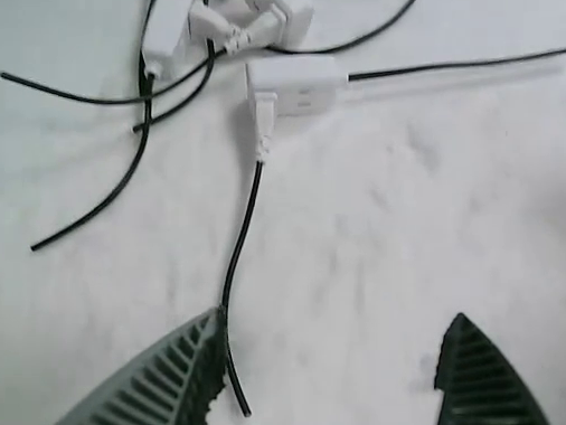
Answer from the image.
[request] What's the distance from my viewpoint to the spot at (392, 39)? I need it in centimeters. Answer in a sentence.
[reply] The distance between the lens and the spot at (392, 39) is 29.4 centimeters.
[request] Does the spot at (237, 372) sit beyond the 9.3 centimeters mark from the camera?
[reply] Yes
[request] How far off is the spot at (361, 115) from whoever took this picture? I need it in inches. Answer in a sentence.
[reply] Looking through the camera, the spot at (361, 115) is about 10.9 inches away.
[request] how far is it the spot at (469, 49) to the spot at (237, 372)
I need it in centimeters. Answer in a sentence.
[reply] The segment joining the spot at (469, 49) and the spot at (237, 372) has a length of 21.2 centimeters.
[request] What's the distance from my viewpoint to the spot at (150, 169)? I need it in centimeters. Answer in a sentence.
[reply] From the viewpoint of this photo, the spot at (150, 169) is 26.2 centimeters away.
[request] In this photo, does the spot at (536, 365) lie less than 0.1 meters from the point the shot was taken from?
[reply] No
